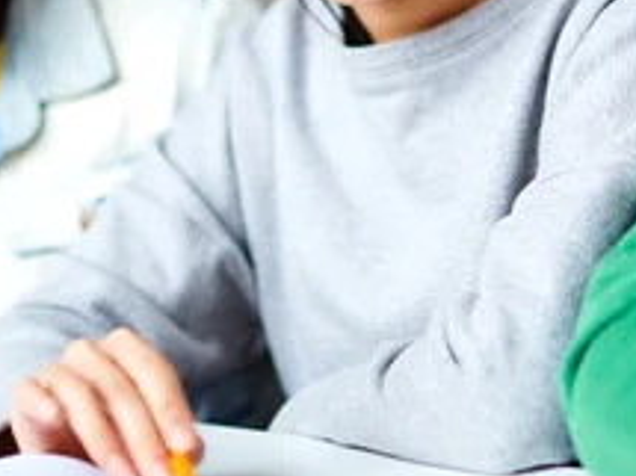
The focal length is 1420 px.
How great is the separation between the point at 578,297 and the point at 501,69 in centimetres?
31

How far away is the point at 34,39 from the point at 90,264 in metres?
0.61

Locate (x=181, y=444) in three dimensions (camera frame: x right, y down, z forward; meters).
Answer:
(-0.08, 0.12, 0.81)

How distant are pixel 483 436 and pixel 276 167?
48 centimetres

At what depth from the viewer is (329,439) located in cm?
98

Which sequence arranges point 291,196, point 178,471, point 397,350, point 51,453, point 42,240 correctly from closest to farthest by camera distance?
point 178,471, point 51,453, point 397,350, point 291,196, point 42,240

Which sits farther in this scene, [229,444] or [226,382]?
[226,382]

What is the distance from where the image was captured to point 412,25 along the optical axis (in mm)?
1257

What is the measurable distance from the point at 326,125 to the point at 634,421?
592mm

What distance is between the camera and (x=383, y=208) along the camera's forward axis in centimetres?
123

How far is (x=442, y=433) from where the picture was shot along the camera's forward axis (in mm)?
905

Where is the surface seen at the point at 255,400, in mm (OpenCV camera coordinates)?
(-62, 162, 1441)

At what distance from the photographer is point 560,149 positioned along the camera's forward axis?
106cm

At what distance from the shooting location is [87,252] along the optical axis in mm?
1288

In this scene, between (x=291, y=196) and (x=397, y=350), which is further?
(x=291, y=196)

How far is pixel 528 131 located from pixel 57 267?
44 centimetres

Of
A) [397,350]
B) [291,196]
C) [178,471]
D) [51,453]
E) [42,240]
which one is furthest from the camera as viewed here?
[42,240]

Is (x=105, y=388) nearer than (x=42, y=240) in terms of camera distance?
Yes

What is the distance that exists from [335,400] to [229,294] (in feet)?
1.15

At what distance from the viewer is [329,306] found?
1.26 meters

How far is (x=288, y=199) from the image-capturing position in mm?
1283

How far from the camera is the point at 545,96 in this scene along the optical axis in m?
1.16

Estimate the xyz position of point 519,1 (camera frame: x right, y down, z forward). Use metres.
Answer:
(0.17, -0.20, 1.18)
